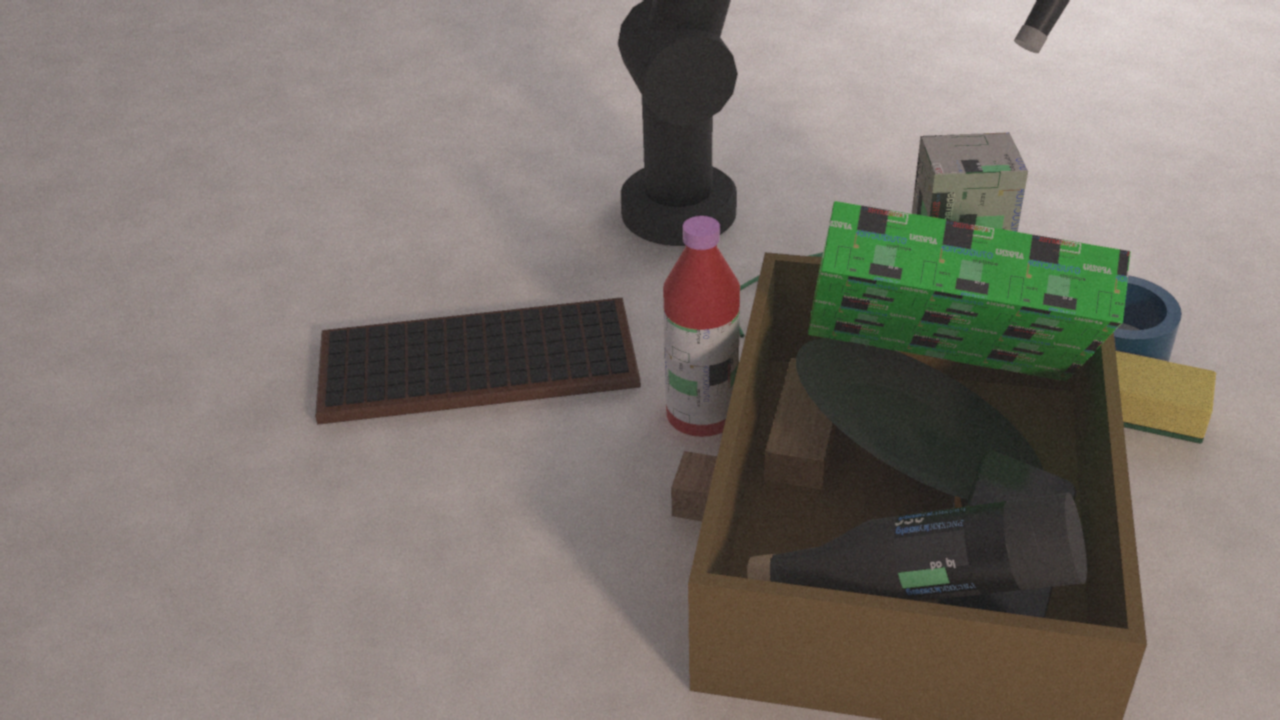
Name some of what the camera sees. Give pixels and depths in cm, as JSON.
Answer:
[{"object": "block", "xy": [692, 485], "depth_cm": 110.6}, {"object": "sponge", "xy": [1165, 397], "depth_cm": 116.3}]

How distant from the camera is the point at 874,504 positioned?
1125 millimetres

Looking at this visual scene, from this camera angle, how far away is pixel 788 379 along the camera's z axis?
120.1cm

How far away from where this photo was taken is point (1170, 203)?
1.47m

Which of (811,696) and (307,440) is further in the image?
(307,440)

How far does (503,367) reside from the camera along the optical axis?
4.133 feet

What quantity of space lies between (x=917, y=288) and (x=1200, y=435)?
0.35m

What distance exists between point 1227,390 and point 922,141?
1.197ft

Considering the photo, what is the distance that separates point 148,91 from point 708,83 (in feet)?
2.73

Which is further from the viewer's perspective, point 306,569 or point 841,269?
point 306,569

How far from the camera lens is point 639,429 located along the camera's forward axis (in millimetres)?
1212

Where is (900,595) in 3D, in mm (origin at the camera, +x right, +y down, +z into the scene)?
(179, 162, 917)

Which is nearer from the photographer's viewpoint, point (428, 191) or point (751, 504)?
point (751, 504)

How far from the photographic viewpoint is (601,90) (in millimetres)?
1714

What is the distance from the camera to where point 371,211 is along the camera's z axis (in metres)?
1.51

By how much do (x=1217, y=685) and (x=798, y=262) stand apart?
484mm

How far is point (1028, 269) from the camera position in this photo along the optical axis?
1.00 metres

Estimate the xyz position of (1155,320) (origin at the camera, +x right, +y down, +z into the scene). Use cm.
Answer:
(49.2, -3.8, 127.5)
